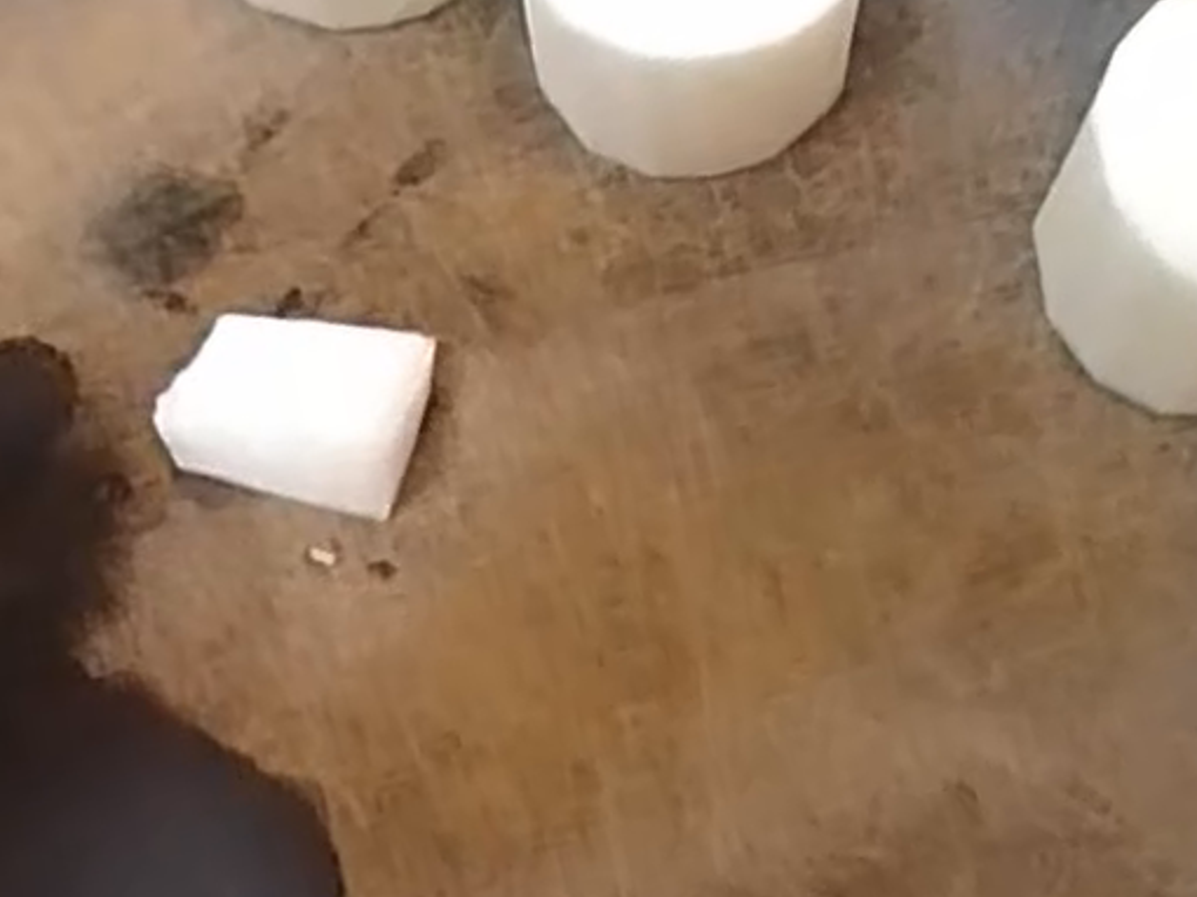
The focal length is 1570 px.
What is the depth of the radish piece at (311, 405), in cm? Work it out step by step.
Edge pixels: (158, 396), (412, 460)
Actual span ≈ 3.8 cm
Span in the image = √((412 − 158)² + (460 − 396)²) = 262 px
Depth = focal length × actual span ÷ span in the image = 1570 × 3.8 ÷ 262 = 22.8 cm
